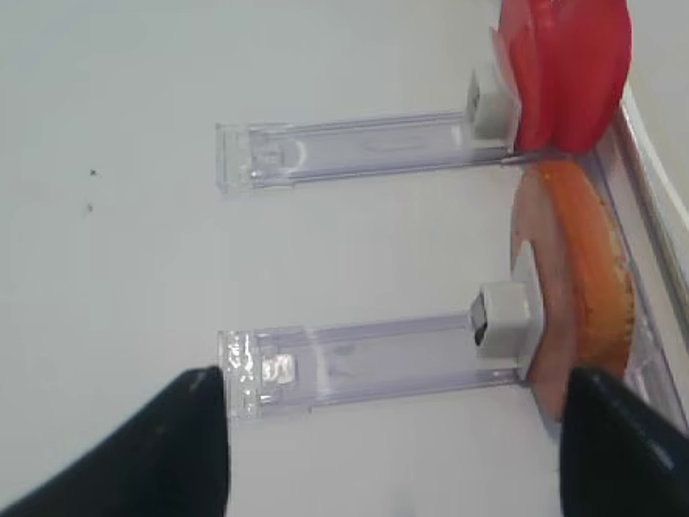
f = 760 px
Along the camera's viewing axis, pixel <221, 182> is 380 millimeters out.
The actual distance between pixel <10, 13> and pixel <163, 283> is close to 207 millimeters.
The distance of pixel <221, 182> from pixel <612, 13> is about 199 millimeters.
Of pixel <10, 13> and pixel <325, 489>, nearest the camera position is pixel <325, 489>.
